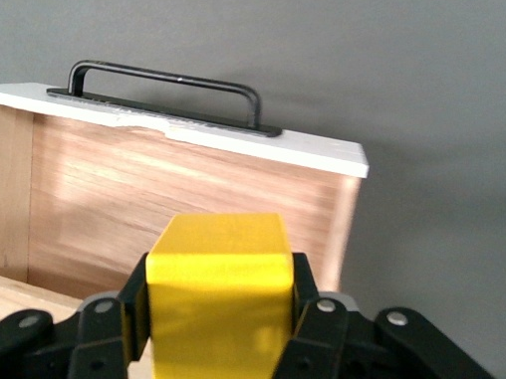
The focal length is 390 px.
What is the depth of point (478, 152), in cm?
40.4
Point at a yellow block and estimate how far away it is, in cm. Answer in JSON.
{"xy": [220, 275], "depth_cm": 12.5}
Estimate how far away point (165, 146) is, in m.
0.348
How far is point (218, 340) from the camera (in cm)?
12.9
